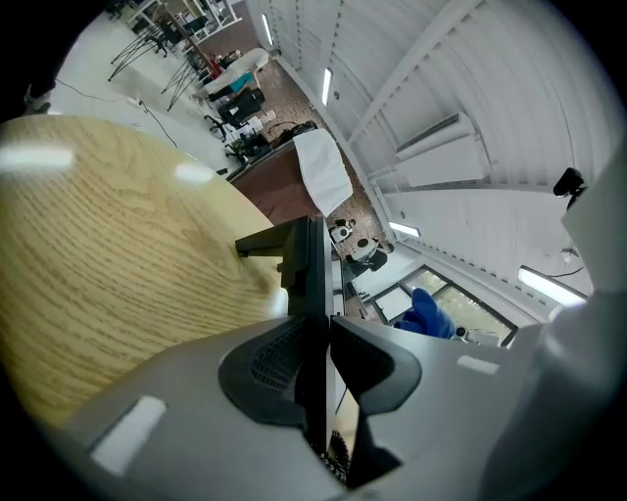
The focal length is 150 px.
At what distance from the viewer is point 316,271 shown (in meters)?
0.108

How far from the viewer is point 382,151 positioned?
9.719ft

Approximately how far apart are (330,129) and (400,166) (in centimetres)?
268.4

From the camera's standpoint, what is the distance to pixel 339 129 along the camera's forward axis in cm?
373.3

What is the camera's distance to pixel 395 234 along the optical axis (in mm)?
4459

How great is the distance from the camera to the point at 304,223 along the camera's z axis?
0.126 metres

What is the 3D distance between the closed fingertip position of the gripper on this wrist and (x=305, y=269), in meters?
0.039

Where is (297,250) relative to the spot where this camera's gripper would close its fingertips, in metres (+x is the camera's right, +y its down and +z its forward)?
(-0.023, -0.051, 0.009)

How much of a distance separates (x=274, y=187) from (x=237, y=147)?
9.351 feet

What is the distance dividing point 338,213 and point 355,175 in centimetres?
127.3

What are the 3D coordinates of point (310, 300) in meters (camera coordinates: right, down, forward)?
(-0.004, 0.039, 0.101)

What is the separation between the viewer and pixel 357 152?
3.930m

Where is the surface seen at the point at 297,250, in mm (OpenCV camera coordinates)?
(-15, 3, 118)

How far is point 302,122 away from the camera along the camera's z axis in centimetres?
357.8

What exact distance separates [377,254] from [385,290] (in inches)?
70.16

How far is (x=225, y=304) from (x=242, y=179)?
0.787m

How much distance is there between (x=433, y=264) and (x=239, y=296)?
13.704 feet

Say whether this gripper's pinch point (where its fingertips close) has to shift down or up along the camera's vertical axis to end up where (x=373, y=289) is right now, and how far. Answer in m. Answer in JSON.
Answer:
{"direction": "down", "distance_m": 1.021}

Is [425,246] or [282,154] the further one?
[425,246]

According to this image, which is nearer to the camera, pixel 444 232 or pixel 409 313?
pixel 409 313

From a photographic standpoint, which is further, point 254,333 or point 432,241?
point 432,241

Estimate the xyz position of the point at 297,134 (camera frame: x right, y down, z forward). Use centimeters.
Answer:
(-15.7, -97.9, 110.2)

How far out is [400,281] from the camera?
3.454 metres

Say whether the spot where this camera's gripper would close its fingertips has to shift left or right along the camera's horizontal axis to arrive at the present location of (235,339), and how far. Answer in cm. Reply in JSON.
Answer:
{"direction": "left", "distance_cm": 4.8}

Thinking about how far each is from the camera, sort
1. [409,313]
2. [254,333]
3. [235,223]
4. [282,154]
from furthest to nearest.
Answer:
[282,154] → [235,223] → [409,313] → [254,333]

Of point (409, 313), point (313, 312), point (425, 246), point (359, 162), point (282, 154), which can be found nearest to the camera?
point (313, 312)

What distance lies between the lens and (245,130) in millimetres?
2278
